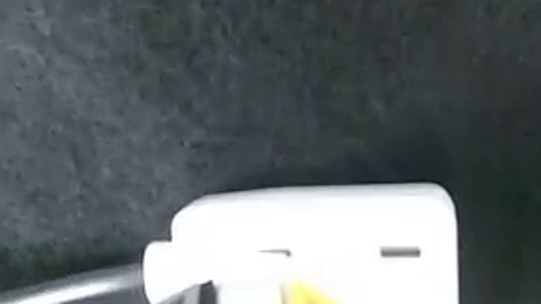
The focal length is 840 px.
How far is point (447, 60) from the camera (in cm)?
15.4
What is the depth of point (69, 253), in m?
0.17
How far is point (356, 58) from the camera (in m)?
0.16
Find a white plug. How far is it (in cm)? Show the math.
Pixel: (369, 245)
Edge pixels: (176, 216), (456, 282)
Size in pixels = √((456 − 176)² + (282 − 216)²) = 288 px
Physical size ≈ 4.9 cm
Depth = focal length × physical size / size in pixels = 840 × 4.9 / 288 = 14.3 cm
